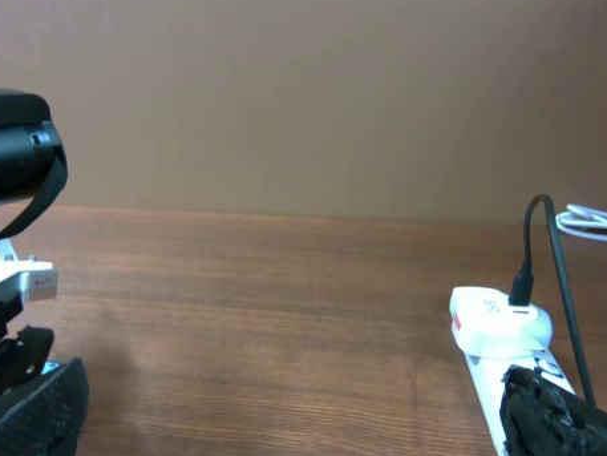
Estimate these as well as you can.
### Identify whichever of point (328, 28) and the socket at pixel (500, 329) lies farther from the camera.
point (328, 28)

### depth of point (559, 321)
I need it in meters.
0.424 meters

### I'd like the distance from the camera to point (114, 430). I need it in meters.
0.300 meters

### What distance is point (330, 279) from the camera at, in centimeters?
48.4 centimeters

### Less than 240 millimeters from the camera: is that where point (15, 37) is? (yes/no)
no

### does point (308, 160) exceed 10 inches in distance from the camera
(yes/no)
yes

